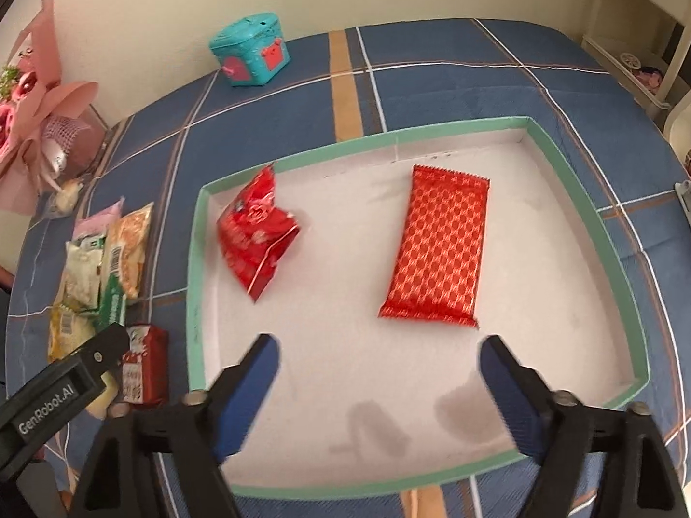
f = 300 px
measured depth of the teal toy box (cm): 27
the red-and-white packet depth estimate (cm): 16
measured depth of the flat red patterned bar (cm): 19
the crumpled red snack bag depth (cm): 17
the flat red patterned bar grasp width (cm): 5
